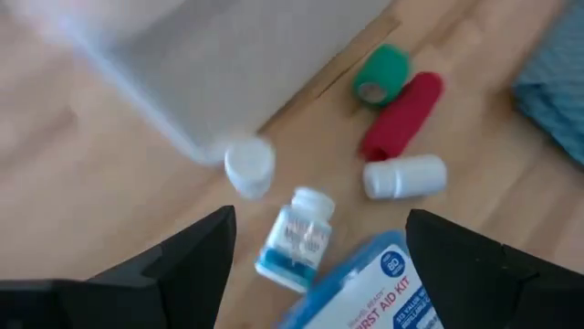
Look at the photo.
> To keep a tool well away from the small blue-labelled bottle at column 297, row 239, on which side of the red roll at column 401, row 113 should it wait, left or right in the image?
right
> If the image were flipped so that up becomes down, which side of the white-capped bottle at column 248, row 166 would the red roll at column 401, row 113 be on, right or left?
right
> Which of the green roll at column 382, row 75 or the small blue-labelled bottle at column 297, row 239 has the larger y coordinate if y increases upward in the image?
the green roll
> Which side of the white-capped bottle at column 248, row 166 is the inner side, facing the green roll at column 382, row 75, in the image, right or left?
right
